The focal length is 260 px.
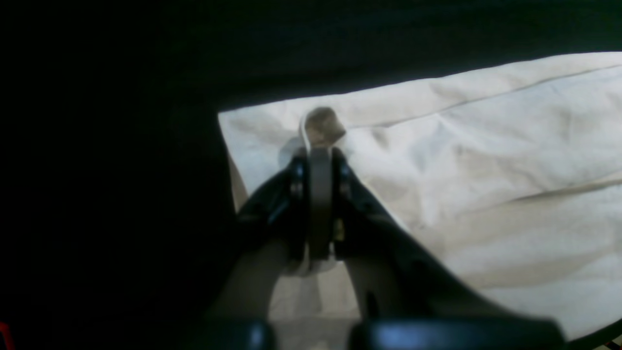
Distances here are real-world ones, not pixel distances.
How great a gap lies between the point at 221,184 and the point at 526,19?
0.222 metres

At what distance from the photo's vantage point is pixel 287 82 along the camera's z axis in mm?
161

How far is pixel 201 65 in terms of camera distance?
0.517ft

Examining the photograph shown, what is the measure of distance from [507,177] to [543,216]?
0.033 m

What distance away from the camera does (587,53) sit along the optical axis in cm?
17.1

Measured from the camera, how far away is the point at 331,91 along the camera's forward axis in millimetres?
162

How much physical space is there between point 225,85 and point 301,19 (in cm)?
6.1

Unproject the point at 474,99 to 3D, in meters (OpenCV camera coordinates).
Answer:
(0.094, -0.047, 0.157)

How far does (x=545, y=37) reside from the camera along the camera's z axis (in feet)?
0.560

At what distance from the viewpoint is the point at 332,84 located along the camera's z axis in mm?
162

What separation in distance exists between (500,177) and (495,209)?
0.019m

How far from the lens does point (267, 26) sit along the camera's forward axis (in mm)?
159

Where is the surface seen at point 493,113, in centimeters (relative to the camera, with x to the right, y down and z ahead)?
(10.5, -3.8, 15.5)

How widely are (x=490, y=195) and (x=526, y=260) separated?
4.6 cm

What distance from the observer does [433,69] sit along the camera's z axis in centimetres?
16.4

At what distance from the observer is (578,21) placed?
17.3cm

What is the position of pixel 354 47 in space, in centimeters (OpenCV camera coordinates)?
(2.3, -8.0, 16.2)

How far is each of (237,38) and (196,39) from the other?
25mm
